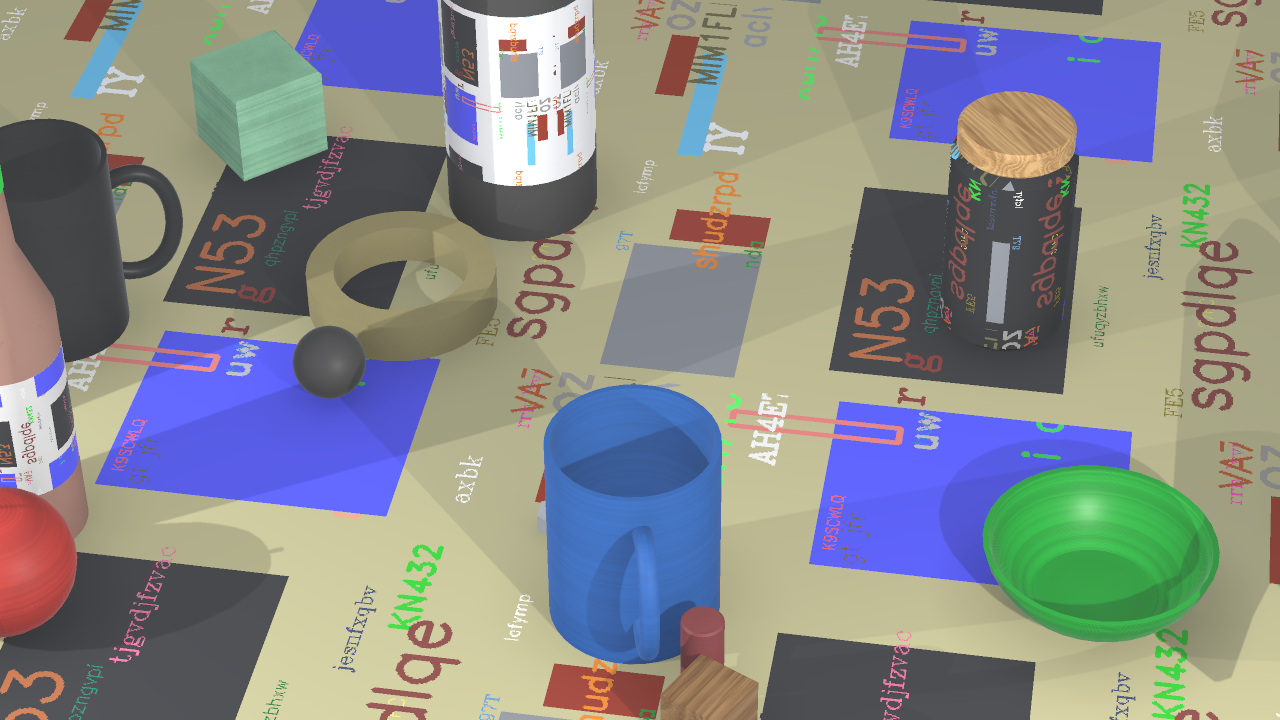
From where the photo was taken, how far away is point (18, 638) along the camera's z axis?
61.15 inches

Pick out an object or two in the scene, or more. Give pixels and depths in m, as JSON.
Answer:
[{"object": "jar", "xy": [1009, 220], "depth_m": 1.659}]

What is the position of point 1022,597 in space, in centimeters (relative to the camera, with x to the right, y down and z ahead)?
(18.7, 11.6, 151.7)

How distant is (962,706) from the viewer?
1.512 meters

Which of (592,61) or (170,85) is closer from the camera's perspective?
(592,61)

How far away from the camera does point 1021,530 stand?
1583 millimetres

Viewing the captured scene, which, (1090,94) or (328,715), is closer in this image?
(328,715)

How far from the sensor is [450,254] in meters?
1.774

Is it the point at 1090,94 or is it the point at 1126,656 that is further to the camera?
the point at 1090,94

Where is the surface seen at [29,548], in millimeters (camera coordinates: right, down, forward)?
(-299, 92, 1515)

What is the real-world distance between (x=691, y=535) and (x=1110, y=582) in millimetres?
230

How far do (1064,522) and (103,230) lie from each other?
0.543 metres

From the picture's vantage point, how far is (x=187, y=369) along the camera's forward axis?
1.716 m

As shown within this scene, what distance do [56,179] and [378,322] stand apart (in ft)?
0.657

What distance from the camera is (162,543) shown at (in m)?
1.607

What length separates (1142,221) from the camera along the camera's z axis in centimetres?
181.5

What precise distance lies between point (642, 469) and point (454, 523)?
0.115m

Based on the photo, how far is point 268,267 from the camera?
178.6 cm
